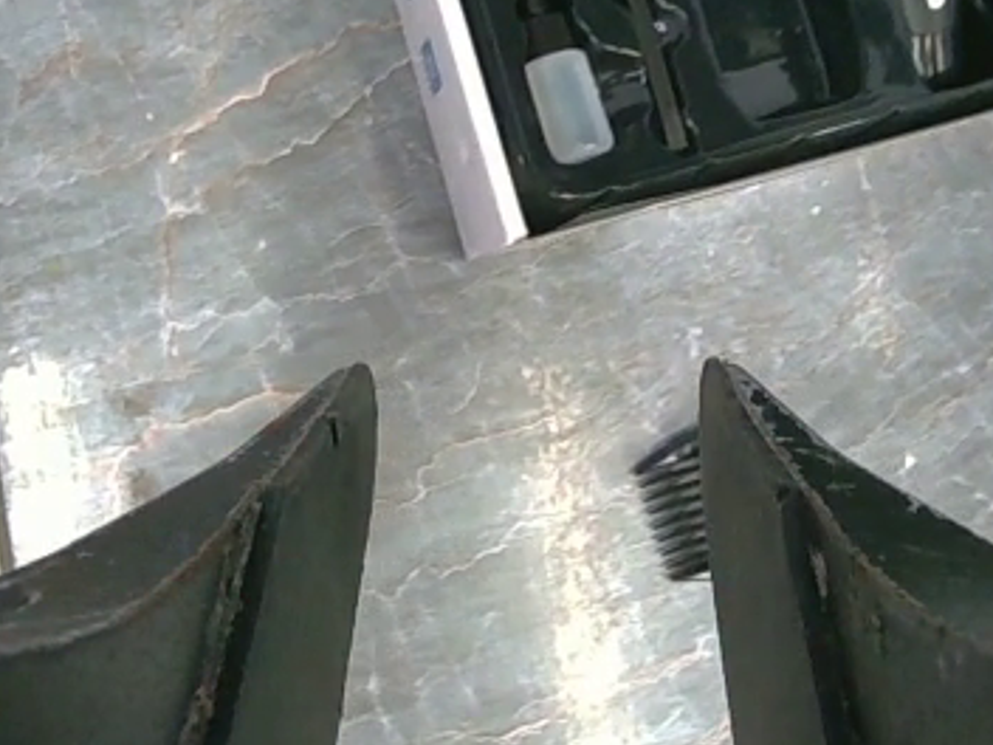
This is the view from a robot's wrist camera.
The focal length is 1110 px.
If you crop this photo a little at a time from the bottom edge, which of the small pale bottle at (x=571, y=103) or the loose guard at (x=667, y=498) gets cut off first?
the loose guard
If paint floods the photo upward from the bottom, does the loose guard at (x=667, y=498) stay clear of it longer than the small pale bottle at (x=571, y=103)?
no
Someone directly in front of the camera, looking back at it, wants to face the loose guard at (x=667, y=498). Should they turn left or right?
left
